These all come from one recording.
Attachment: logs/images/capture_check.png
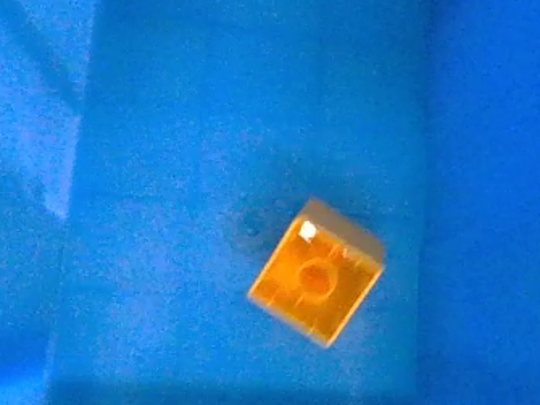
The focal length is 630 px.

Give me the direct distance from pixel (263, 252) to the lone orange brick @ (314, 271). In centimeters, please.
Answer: 2.5 cm
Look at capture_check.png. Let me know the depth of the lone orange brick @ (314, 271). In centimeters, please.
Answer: 20.6 cm
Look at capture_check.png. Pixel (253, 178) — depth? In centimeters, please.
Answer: 22.7 cm
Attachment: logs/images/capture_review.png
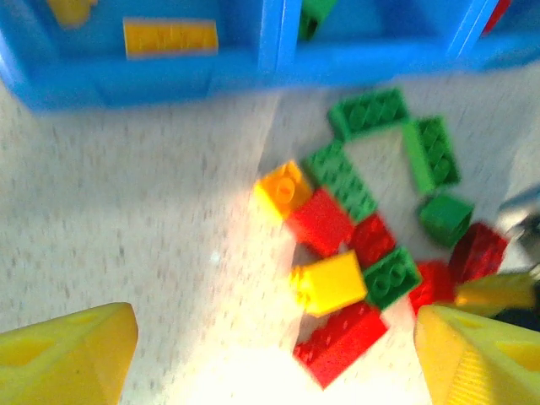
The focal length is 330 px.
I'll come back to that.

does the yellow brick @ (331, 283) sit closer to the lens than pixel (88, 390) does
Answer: Nope
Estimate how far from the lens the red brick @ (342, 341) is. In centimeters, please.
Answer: 21.9 cm
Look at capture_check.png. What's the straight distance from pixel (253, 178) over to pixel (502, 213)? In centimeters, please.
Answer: 9.3 cm
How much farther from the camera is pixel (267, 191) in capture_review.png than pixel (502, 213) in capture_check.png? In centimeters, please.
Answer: 6.9 cm
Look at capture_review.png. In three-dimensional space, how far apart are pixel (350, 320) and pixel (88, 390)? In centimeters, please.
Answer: 18.3 cm
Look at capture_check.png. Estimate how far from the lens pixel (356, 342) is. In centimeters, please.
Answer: 21.9 cm
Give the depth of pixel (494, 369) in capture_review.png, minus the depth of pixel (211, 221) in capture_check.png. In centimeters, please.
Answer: -16.3 cm
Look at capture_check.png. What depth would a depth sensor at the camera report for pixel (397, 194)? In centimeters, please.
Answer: 23.0 cm
